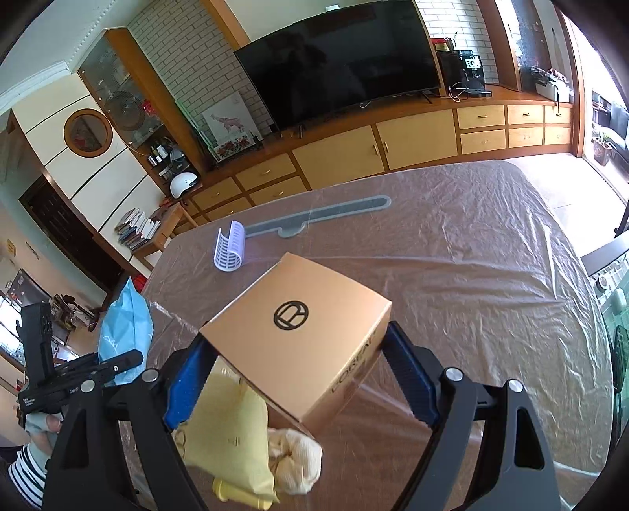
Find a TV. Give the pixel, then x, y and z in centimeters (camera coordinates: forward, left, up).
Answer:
(346, 63), at (112.0, -27.7, 128.0)

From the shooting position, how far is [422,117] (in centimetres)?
117.1

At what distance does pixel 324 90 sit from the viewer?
51.05 inches

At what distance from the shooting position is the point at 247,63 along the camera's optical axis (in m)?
1.129

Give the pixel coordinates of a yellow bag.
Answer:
(232, 436)

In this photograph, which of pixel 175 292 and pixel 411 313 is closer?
pixel 411 313

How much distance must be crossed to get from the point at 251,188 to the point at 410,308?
1709 mm

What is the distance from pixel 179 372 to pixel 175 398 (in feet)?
0.034

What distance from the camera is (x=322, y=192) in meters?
0.354

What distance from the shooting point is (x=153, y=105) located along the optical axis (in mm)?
1362

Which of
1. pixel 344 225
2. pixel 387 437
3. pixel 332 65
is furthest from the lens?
pixel 332 65

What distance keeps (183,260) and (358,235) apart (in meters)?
0.320

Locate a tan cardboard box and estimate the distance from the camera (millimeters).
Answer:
(298,334), 84 millimeters

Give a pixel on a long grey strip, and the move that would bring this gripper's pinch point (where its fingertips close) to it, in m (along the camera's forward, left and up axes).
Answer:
(322, 216), offset (0.187, -0.025, 0.101)

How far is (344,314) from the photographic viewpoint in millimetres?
88

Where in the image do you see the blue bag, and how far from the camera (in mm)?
[126,329], 210 mm

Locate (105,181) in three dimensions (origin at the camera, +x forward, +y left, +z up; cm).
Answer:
(140.1, 162.3, 69.2)

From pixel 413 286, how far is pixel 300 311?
147mm

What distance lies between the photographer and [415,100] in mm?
1226

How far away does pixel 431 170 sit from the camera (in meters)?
0.286

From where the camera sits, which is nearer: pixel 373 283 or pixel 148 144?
pixel 373 283

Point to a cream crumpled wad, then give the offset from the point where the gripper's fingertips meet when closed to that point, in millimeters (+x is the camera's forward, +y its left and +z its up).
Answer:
[295,460], offset (-4, 6, -96)

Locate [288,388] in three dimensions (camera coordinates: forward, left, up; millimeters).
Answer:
(72, 5, -40)
